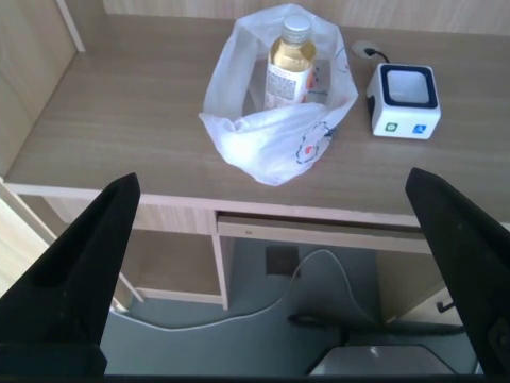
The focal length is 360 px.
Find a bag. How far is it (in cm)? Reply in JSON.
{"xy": [273, 142], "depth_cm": 47.2}
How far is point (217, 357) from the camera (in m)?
1.06
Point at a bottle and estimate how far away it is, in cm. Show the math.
Pixel: (289, 81)
Endpoints: (268, 61), (313, 64)
Size in the image = √((313 − 268)² + (64 − 61)²) = 45 px
Real size ≈ 6.3 cm
Distance = focal length × real size ÷ size in the image = 360 × 6.3 ÷ 45 = 50.4 cm
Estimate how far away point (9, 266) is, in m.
0.82
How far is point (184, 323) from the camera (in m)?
1.12
